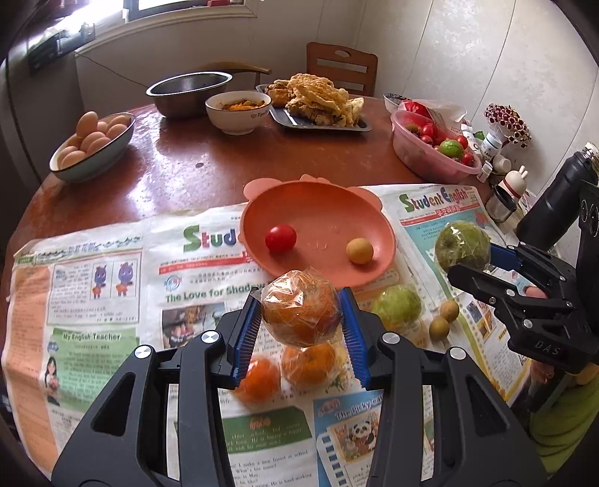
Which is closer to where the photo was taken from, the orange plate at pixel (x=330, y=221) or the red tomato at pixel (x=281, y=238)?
The nearer one is the red tomato.
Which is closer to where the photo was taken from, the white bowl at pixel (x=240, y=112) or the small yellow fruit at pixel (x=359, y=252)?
The nearer one is the small yellow fruit.
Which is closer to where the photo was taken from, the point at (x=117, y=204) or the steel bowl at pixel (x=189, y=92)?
The nearer one is the point at (x=117, y=204).
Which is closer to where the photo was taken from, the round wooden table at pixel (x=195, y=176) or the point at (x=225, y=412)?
The nearer one is the point at (x=225, y=412).
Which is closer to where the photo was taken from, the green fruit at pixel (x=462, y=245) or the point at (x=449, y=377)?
The nearer one is the point at (x=449, y=377).
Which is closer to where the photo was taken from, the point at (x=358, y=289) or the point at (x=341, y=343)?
The nearer one is the point at (x=341, y=343).
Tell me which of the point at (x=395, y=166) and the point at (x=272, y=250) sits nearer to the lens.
Closer: the point at (x=272, y=250)
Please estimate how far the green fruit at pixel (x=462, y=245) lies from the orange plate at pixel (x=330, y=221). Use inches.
6.1 inches or so.
